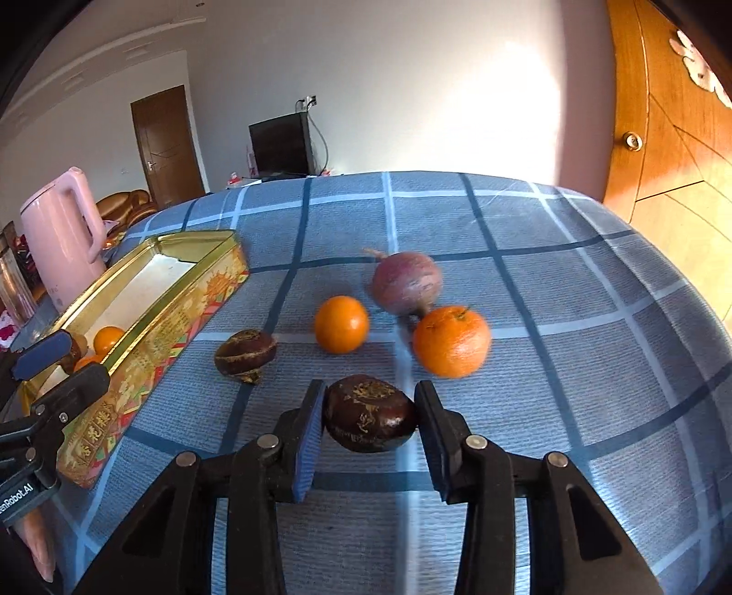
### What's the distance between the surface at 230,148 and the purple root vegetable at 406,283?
131.9 inches

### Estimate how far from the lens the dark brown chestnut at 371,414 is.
4.0 inches

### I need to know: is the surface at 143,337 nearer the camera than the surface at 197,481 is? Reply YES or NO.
NO

